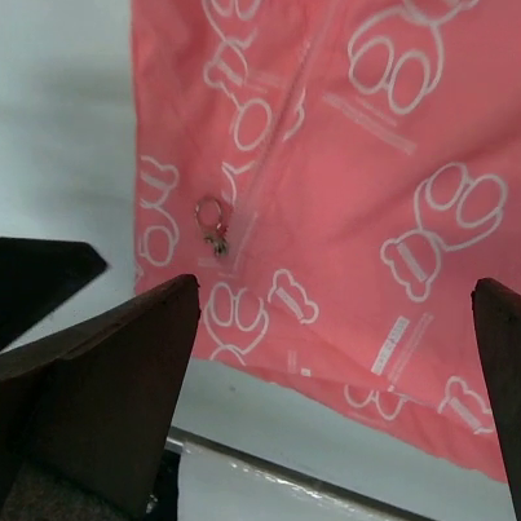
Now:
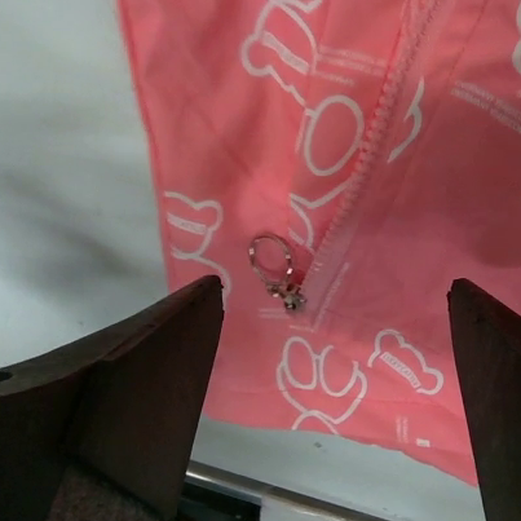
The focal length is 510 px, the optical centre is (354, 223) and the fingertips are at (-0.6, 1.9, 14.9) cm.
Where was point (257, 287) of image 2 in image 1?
[197, 238]
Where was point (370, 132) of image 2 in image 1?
[274, 122]
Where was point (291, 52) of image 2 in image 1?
[233, 72]
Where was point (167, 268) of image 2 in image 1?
[135, 214]
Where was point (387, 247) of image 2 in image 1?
[282, 204]
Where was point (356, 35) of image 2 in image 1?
[270, 63]
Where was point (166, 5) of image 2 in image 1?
[159, 34]
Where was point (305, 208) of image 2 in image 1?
[232, 173]
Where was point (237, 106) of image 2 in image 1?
[197, 105]
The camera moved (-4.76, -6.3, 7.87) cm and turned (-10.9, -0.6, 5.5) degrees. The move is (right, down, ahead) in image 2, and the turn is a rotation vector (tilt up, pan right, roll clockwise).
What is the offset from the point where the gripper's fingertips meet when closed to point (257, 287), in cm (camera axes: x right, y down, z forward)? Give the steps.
Same point in image 1: (197, 238)
Lens distortion: small
Corrected for the turn = (197, 238) rotated by (10.9, 0.6, -5.5) degrees = (199, 155)
Disparity in y = 155 - 287 = -132 px
Pixels from centre = 155 - 223 = -68 px
Depth = (focal length · move down - pixels from centre · move ahead) / disparity = (510 · (-6.3) - (-68) · 7.87) / (-132) = (-3213 - (-535.16)) / (-132) = -2677.84 / (-132) = 20.3 cm
Right of the camera = (x - centre x) · depth / focal length = (257 - 354) · 20.3 / 510 = -3.9 cm
Down from the camera = (y - centre y) · depth / focal length = (287 - 223) · 20.3 / 510 = 2.5 cm
From the fingertips = (right, down, depth) - fingertips = (-3.9, 2.5, 20.3) - (-0.6, 1.9, 14.9) = (-3.3, 0.6, 5.4) cm
Would the fingertips close on that exact spot? no
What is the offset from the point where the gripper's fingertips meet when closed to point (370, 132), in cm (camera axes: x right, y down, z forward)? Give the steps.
Same point in image 1: (274, 122)
Lens distortion: small
Corrected for the turn = (274, 122) rotated by (10.9, 0.6, -5.5) degrees = (260, 25)
Disparity in x = 260 - 370 = -110 px
Pixels from centre = 260 - 354 = -94 px
Depth = (focal length · move right - pixels from centre · move ahead) / disparity = (510 · (-4.76) - (-94) · 7.87) / (-110) = (-2427.6 - (-739.78)) / (-110) = -1687.82 / (-110) = 15.3 cm
Right of the camera = (x - centre x) · depth / focal length = (370 - 354) · 15.3 / 510 = 0.5 cm
Down from the camera = (y - centre y) · depth / focal length = (132 - 223) · 15.3 / 510 = -2.7 cm
From the fingertips = (right, down, depth) - fingertips = (0.5, -2.7, 15.3) - (-0.6, 1.9, 14.9) = (1.1, -4.6, 0.4) cm
Would the fingertips close on that exact spot? no
